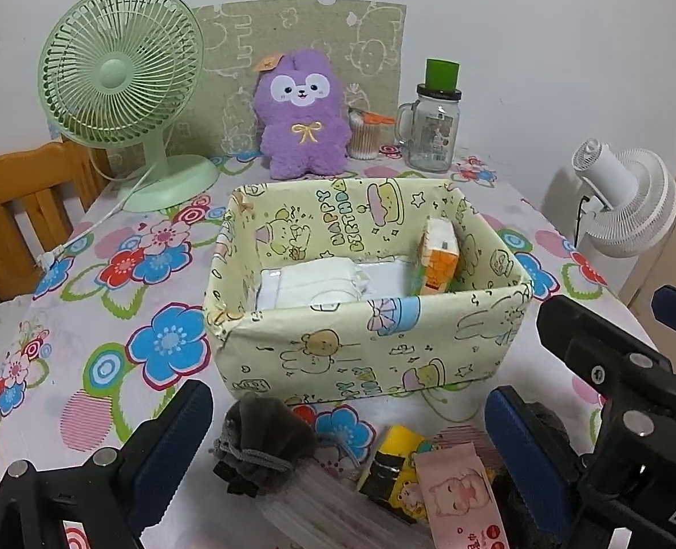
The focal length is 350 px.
The green desk fan at pixel <125, 86> is more remote from the camera than the grey scrunchie pouch at pixel <263, 444> by 5.0 inches.
A straight line from point <153, 531> to the purple plush at pixel <303, 115> would be 20.2 inches long.
Looking through the camera, the upright orange tissue pack at pixel <438, 258> is about 9.8 inches away.
The camera sees the cotton-swab jar at pixel <363, 132> at a depth of 21.7 inches.
The pink tissue pack at pixel <466, 510> sits 5.9 inches from the camera.
The 3D distance between the pink tissue pack at pixel <466, 510> and the cotton-swab jar at pixel <363, 132> comes to 21.3 inches.
In this image, the depth of the yellow cartoon-print fabric box at pixel <366, 350> is roughly 7.6 inches.
In the depth comparison of the purple plush at pixel <303, 115> and the yellow-black pack at pixel <394, 470>, the closer one is the yellow-black pack.
